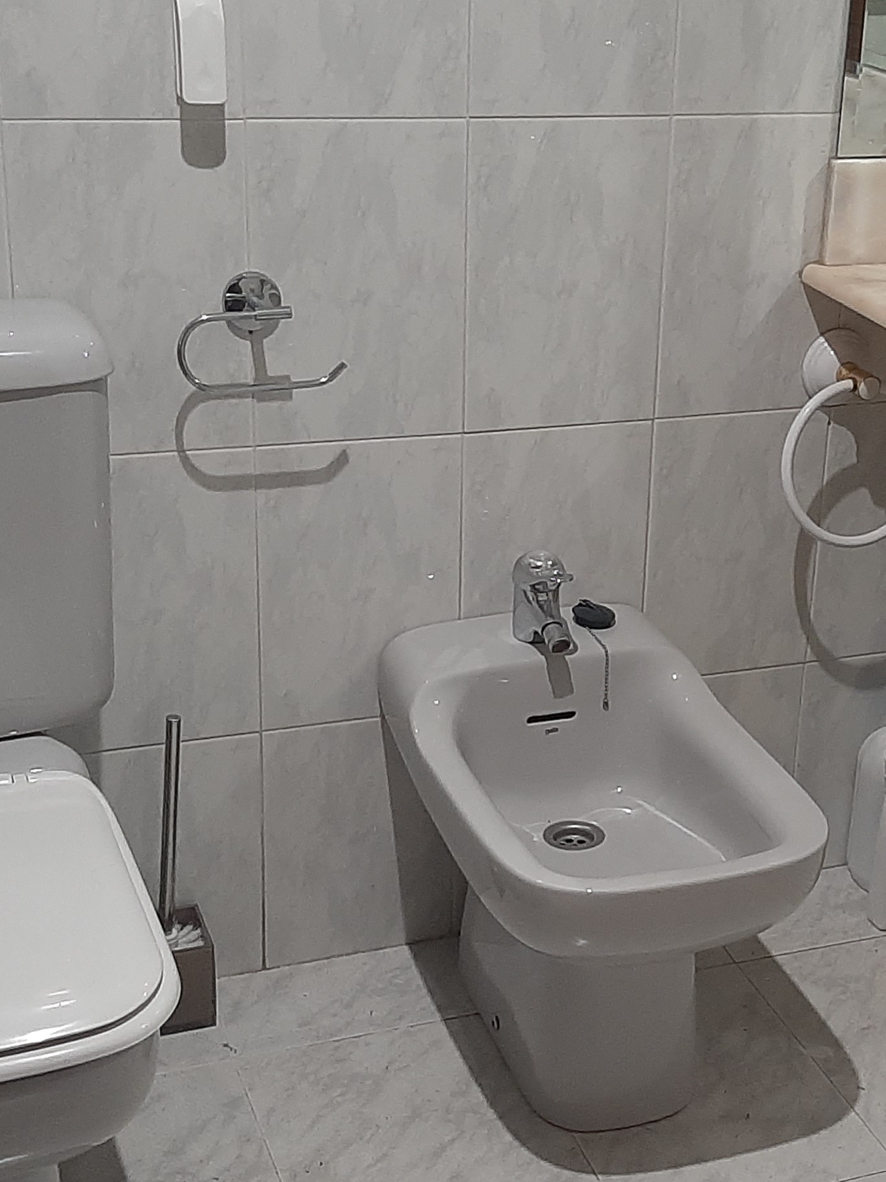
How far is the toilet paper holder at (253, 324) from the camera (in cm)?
197.3
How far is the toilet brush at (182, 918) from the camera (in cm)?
213.3
